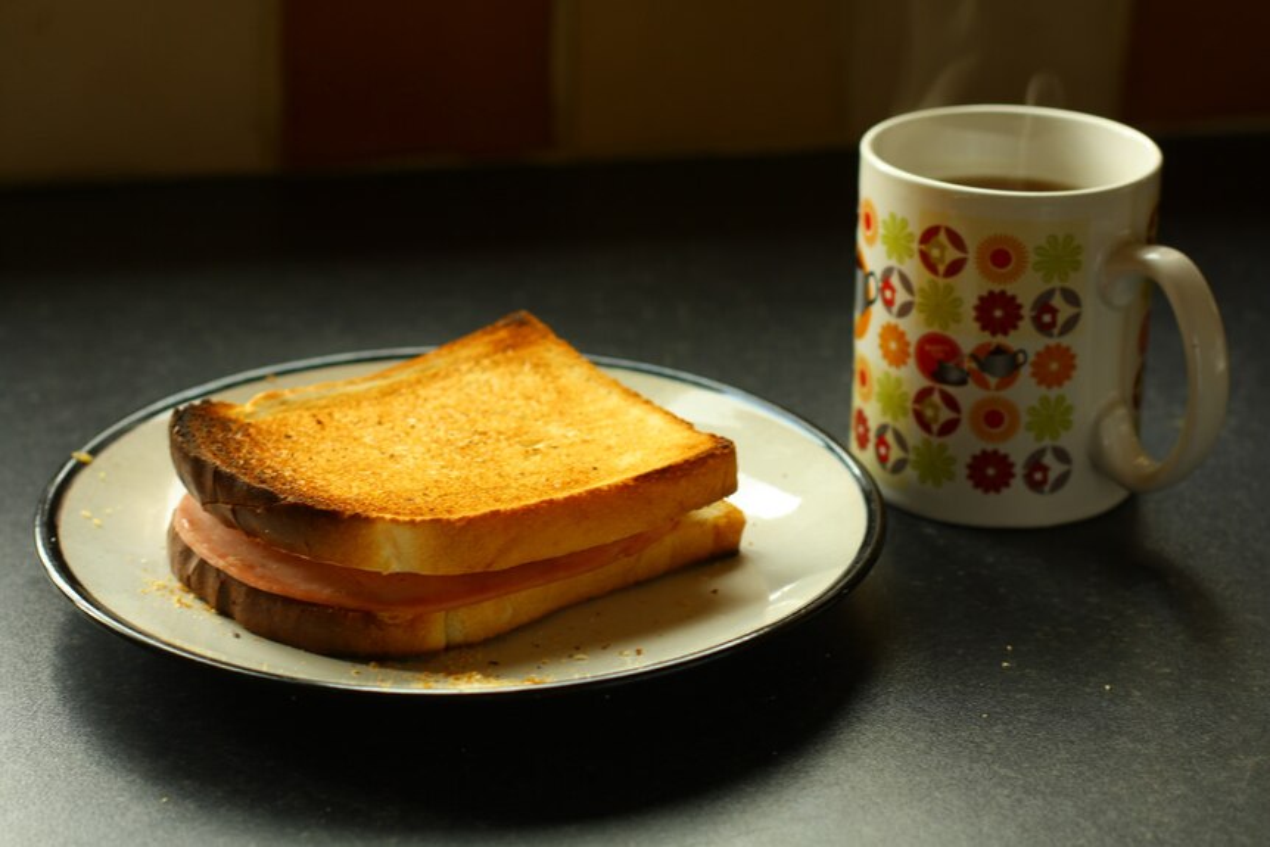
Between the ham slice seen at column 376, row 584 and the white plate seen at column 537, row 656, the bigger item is the white plate.
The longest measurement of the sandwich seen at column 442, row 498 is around 13.0 centimeters.
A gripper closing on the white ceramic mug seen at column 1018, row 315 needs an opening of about 9.0 centimeters.
